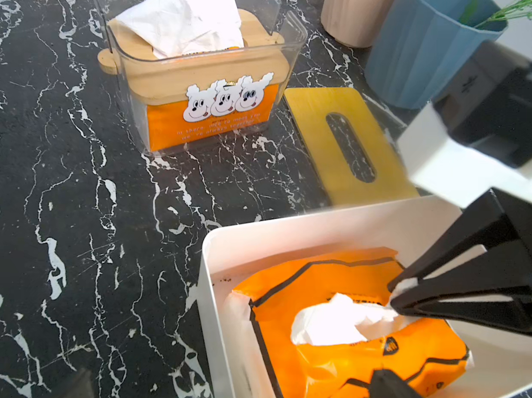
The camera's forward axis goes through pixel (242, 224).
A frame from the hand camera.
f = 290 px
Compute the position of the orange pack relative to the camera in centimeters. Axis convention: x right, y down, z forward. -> (5.3, 7.7, 15.7)
